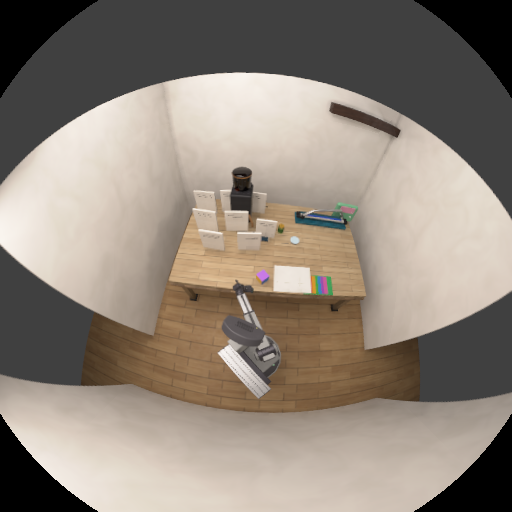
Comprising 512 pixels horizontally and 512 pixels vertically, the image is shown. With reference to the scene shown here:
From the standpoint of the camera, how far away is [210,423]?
3.936ft

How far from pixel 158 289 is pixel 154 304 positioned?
23.7 centimetres

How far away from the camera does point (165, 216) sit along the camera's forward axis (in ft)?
7.936

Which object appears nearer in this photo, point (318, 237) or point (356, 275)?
point (356, 275)

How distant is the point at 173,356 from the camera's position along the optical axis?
6.780 ft

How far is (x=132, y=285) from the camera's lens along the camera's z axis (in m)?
1.736

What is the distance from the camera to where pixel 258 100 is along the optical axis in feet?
5.429

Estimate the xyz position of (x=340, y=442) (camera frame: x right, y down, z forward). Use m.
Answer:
(0.664, 1.465, 0.758)

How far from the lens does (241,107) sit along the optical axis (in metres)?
1.747

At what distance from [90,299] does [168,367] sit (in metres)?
1.492

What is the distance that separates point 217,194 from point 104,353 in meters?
3.393

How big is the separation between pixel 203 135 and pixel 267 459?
347.2cm

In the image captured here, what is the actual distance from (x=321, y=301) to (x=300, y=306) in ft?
1.181

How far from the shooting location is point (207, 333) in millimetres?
2296

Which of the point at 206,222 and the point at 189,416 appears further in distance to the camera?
the point at 206,222

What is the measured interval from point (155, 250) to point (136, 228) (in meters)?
0.551

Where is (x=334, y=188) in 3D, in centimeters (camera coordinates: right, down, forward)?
(132.1, -113.5, 270.7)

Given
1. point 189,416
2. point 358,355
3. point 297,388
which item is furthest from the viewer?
point 358,355

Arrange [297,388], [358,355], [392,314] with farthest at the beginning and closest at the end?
[358,355]
[297,388]
[392,314]

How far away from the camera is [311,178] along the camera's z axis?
8.570ft

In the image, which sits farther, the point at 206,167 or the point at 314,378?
the point at 206,167

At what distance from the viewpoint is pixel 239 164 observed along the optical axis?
8.251ft

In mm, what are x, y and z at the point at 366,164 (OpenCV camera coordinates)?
(1718, -1423, 2200)
